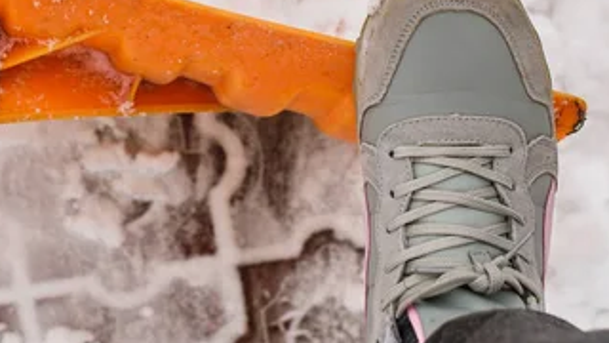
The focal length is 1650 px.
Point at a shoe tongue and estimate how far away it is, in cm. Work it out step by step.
Position in the image: (461, 254)
Opposite edges: (444, 147), (463, 311)
Span in the image = sqrt((463 - 444)**2 + (311 - 147)**2) = 165 px
True span ~ 8.4 cm
Depth = focal length * true span / span in the image = 1650 * 8.4 / 165 = 84.0 cm
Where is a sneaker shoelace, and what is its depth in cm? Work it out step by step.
Position in the image: (451, 235)
Opposite edges: (451, 147), (459, 286)
Span in the image = sqrt((459 - 451)**2 + (286 - 147)**2) = 139 px
True span ~ 7.2 cm
Depth = focal length * true span / span in the image = 1650 * 7.2 / 139 = 85.5 cm
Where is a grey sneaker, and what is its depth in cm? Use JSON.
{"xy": [448, 166], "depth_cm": 86.6}
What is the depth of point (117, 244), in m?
0.95
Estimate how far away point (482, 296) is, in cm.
83.7
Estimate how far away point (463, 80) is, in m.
0.87
